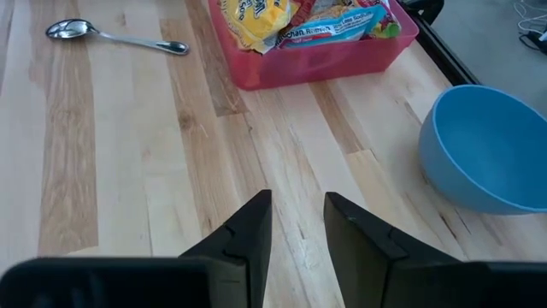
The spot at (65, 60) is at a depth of 0.341 m.
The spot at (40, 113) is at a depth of 0.301 m.
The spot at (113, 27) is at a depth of 0.381 m.
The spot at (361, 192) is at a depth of 0.309 m.
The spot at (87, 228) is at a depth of 0.250 m.
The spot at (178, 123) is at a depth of 0.319 m.
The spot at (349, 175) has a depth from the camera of 0.317 m.
